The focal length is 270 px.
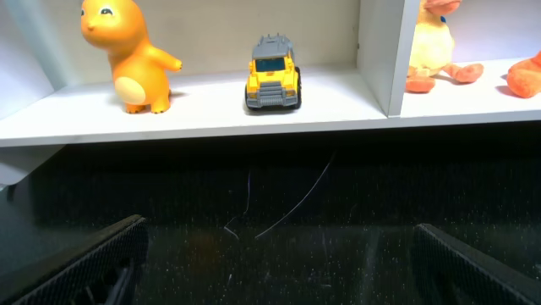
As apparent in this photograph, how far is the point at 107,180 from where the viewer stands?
1.328ft

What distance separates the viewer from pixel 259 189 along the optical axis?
1.152 ft

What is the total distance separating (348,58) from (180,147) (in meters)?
0.31

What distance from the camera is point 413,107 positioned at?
0.30 meters

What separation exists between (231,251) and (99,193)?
228mm

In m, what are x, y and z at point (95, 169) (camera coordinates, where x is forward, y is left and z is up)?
(0.430, 0.271, -0.027)

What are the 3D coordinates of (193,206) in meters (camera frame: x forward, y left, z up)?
(0.338, 0.089, -0.066)

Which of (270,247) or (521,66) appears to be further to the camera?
(521,66)

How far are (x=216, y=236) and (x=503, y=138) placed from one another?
0.41 m

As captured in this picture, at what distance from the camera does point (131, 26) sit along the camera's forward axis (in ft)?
0.97

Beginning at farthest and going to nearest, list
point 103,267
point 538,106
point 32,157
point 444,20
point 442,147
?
point 32,157
point 442,147
point 444,20
point 538,106
point 103,267

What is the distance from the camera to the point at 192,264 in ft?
0.88

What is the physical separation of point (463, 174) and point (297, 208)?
210mm

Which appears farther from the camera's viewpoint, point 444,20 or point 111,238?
point 444,20

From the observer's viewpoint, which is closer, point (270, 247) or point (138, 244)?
point (138, 244)

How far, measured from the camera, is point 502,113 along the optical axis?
278mm

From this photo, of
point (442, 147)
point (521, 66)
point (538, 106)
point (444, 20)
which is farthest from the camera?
point (442, 147)

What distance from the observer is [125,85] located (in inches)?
12.94

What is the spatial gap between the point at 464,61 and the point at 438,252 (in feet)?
1.43

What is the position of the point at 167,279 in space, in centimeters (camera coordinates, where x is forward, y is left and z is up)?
(25.8, 9.3, -11.9)

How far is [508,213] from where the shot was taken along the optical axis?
0.919ft

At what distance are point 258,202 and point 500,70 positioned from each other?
36.6 centimetres

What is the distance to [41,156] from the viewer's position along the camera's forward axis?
1.534 ft
